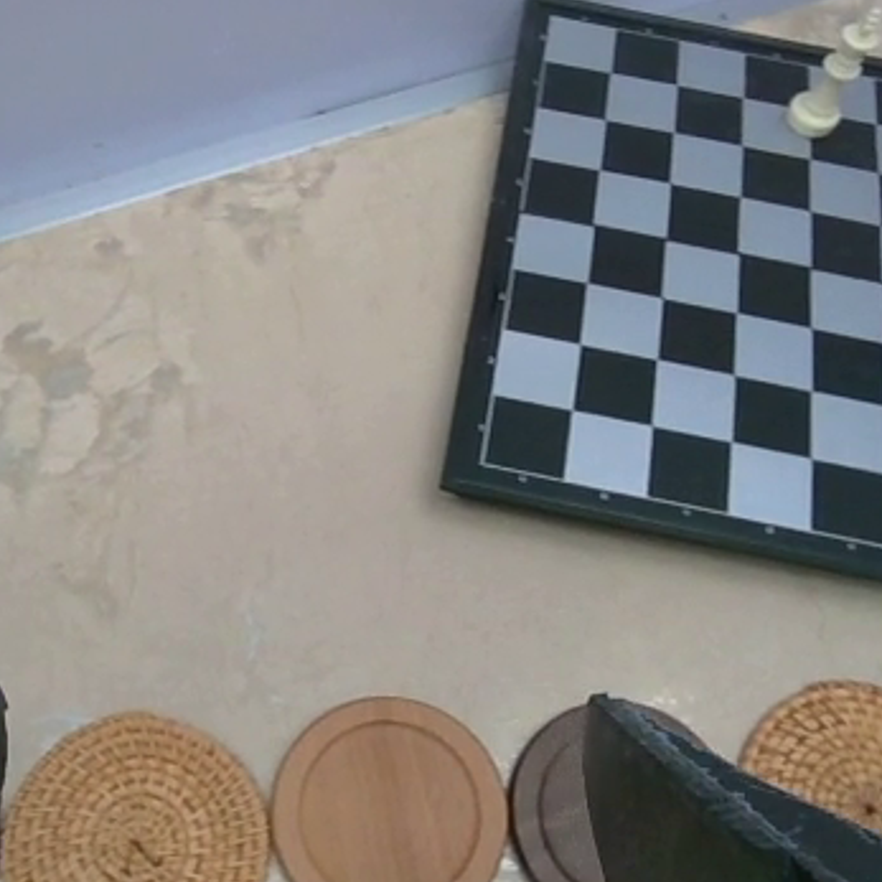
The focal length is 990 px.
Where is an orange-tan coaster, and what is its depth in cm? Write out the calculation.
Pixel: (390, 796)
Opposite edges: (275, 817), (507, 817)
Size in pixels = 507 - 275 = 232 px
Physical size ≈ 8.8 cm
Distance from the camera = focal length · physical size / size in pixels = 990 · 8.8 / 232 = 37.6 cm
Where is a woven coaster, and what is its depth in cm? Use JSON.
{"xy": [135, 829], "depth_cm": 36.7}
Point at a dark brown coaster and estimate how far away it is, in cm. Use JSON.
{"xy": [552, 834], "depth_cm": 37.5}
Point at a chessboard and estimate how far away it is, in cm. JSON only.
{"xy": [842, 352], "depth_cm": 45.5}
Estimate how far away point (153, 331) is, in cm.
46.3
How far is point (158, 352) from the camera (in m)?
0.46
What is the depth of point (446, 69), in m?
0.55
